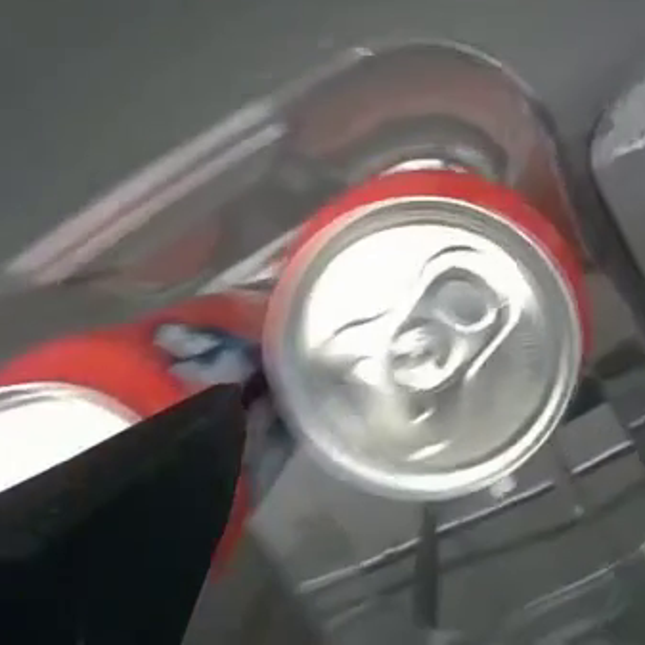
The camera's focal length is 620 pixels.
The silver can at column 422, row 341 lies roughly 1.5 cm from the fingertips.
